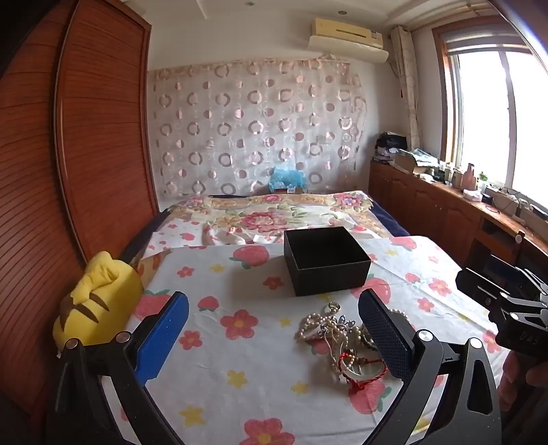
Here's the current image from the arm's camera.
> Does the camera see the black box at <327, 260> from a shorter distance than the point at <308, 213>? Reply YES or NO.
YES
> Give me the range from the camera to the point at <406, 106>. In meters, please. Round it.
I'd estimate 1.58 meters.
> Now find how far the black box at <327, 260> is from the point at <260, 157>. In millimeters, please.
It comes to 1896 millimeters.
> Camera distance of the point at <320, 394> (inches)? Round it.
About 7 inches.
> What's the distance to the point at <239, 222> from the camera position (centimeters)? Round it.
About 123 centimeters from the camera.
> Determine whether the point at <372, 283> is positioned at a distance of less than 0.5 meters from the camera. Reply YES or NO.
YES
